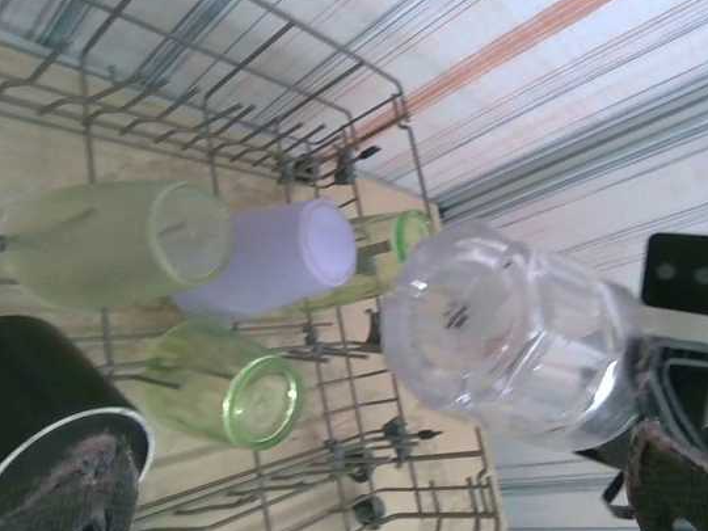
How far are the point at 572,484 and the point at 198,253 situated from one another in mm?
696

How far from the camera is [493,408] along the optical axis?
0.546 feet

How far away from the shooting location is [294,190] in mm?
599

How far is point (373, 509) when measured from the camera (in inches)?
19.94

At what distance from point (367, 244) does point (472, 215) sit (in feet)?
1.69

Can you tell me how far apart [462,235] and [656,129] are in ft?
2.25

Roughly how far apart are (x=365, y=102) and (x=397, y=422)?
365mm

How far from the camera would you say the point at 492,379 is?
0.16 m

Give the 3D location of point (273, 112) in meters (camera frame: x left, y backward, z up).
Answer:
(0.089, -0.571, 0.169)

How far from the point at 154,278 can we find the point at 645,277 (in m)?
0.27

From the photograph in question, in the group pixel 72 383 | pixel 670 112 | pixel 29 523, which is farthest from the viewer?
pixel 670 112

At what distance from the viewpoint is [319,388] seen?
0.54 meters

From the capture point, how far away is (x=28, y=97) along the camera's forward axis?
0.40m

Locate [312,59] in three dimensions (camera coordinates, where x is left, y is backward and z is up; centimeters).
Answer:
(4.1, -52.2, 20.8)

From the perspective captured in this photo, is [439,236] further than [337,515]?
No

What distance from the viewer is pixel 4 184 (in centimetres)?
36.8

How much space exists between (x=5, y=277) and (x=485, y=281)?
32.9cm

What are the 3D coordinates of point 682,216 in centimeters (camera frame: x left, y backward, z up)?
(-45.5, -68.9, 6.7)

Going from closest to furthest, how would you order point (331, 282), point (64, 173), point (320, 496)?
point (331, 282)
point (64, 173)
point (320, 496)

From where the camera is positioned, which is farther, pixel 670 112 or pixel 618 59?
pixel 670 112

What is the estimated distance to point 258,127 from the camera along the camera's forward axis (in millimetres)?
570

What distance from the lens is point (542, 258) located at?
171 mm

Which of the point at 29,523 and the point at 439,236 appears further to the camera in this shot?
the point at 439,236
